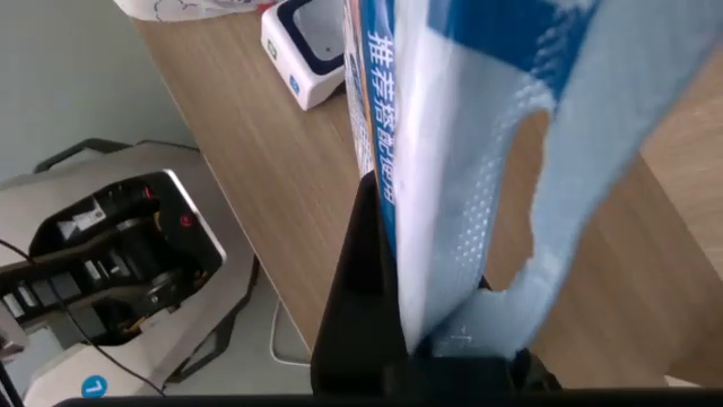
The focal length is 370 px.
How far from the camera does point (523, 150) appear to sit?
1.436 feet

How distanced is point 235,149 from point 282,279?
0.458 feet

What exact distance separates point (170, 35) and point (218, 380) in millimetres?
892

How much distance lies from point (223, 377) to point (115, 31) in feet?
3.45

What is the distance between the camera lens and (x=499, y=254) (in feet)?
1.33

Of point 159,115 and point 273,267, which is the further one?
point 159,115

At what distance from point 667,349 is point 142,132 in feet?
3.96

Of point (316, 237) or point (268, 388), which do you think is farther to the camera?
point (268, 388)

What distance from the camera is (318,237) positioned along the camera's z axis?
371mm

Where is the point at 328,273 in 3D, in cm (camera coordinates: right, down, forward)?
(-3.3, 7.1, 36.5)

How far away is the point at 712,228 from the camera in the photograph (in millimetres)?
409

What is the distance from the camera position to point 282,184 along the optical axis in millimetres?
375

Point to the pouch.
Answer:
[475,147]

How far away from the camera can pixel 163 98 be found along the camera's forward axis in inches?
42.28

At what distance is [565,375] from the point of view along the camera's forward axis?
39.2 cm

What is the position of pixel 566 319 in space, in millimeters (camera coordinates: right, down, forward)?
(227, 131, 404)

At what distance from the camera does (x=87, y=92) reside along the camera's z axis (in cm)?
103.5
